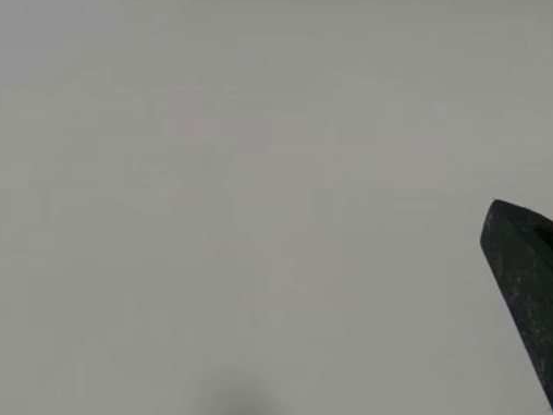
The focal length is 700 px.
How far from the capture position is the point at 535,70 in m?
0.331

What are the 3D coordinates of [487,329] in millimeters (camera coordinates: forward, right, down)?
(223, 62, 37)

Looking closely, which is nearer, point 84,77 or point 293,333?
point 293,333

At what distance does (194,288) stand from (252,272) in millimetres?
20

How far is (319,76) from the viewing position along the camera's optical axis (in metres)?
0.324

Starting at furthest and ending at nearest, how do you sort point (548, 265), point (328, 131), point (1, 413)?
point (328, 131), point (1, 413), point (548, 265)

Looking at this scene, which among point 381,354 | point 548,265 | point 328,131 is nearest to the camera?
point 548,265

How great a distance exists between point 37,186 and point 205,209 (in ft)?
0.220

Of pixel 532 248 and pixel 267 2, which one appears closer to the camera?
pixel 532 248

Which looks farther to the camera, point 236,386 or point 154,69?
point 154,69

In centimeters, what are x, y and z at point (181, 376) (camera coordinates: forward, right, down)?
(20.4, -2.8, 5.0)

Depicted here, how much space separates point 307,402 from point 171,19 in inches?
9.10

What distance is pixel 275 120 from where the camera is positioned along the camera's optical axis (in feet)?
0.984

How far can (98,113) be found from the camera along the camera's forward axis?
0.983 ft

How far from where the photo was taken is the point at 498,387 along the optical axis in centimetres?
20.8

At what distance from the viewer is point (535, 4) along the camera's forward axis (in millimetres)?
375

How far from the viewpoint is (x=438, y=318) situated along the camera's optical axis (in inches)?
8.87

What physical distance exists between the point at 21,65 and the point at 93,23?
0.163 feet

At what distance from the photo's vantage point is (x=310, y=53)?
1.110 ft

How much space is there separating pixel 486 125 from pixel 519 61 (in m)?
0.054

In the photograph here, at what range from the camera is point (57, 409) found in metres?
0.193

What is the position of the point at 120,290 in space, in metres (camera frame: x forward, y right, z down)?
(0.227, -0.052, 0.027)

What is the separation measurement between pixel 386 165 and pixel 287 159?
38 mm
